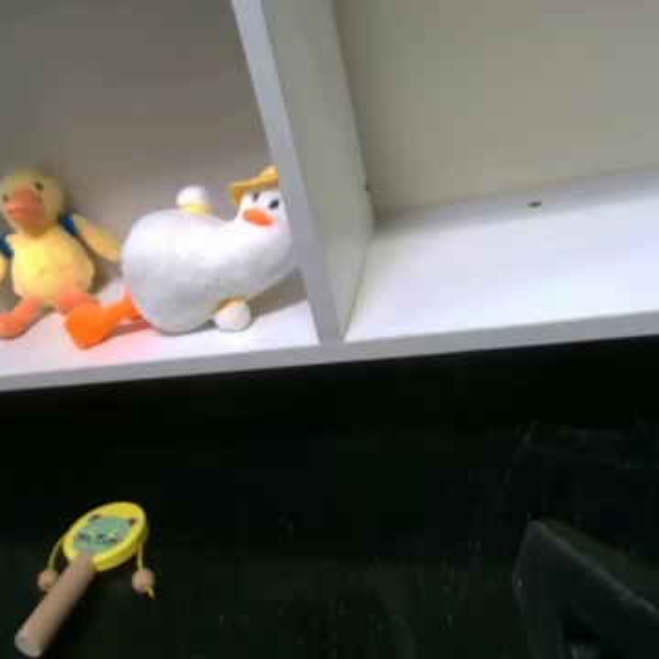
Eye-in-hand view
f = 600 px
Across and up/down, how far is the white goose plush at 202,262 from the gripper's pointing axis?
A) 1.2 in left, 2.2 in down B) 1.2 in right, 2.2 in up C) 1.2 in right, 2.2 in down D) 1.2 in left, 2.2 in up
A
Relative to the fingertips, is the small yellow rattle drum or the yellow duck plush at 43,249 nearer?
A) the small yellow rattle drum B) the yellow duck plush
A
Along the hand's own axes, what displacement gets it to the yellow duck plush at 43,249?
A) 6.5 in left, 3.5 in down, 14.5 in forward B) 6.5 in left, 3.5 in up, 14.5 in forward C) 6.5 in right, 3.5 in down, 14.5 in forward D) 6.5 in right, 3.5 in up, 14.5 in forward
A
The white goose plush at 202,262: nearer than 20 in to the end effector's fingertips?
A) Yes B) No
A
